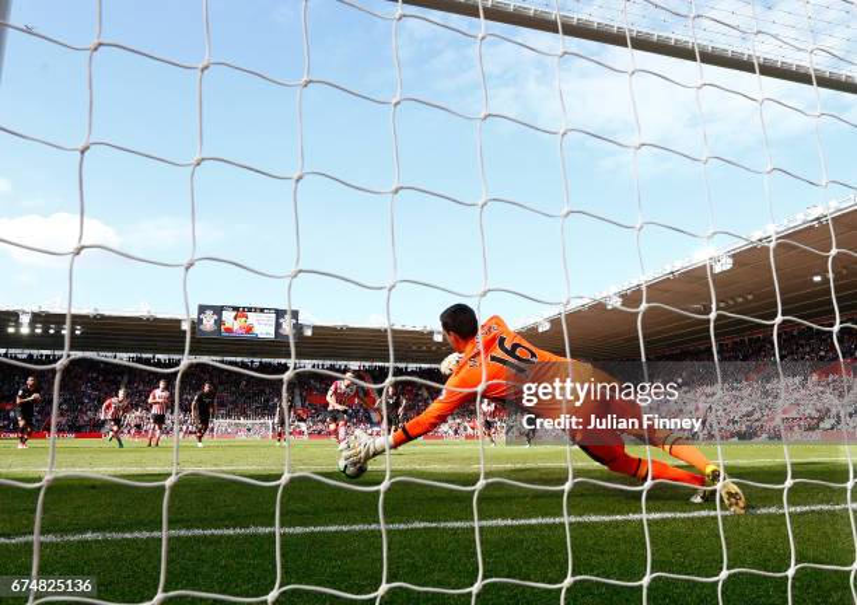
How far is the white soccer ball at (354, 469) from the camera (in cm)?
416.0
